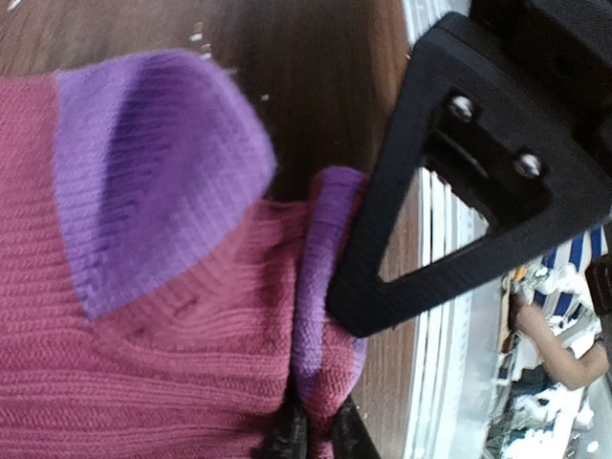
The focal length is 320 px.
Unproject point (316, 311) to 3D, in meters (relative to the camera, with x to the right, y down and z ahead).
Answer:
(0.001, 0.018, 0.081)

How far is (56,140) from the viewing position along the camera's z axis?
42 mm

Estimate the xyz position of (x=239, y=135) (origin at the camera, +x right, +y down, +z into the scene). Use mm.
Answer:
(-11, -15, 45)

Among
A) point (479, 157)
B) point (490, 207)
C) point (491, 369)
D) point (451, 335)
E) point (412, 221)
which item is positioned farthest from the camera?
point (491, 369)

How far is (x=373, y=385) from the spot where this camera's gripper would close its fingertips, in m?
0.060

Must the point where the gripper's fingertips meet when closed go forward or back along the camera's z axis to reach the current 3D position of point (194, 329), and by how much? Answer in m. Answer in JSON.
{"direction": "back", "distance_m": 0.031}

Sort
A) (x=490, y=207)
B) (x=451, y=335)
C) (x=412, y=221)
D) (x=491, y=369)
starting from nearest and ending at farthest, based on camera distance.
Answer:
(x=490, y=207), (x=412, y=221), (x=451, y=335), (x=491, y=369)

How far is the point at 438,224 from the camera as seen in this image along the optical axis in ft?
0.677

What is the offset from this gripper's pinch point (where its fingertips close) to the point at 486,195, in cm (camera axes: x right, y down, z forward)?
(5.7, -6.8, 0.4)

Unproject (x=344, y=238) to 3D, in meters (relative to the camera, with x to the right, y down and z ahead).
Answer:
(0.008, 0.000, 0.083)

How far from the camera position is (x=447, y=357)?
0.234m

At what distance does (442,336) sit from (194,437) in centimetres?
20.2

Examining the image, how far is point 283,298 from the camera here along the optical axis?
8.2 centimetres

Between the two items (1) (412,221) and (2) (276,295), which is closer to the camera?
(2) (276,295)

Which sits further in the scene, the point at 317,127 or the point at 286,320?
the point at 317,127

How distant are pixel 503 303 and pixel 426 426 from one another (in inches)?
14.89

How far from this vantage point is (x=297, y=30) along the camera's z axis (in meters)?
0.099

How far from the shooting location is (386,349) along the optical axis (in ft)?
0.499

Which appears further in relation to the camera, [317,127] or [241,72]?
[317,127]

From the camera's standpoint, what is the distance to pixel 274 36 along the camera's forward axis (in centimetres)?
9.1

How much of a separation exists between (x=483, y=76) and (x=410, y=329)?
14.7cm

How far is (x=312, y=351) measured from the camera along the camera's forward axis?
0.079 m

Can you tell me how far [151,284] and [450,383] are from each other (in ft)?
0.921

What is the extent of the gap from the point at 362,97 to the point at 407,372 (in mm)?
153

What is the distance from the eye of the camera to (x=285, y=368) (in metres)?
0.079

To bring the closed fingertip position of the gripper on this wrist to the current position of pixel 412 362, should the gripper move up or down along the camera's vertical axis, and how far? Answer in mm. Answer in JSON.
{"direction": "down", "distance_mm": 22}

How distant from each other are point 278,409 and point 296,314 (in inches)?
1.08
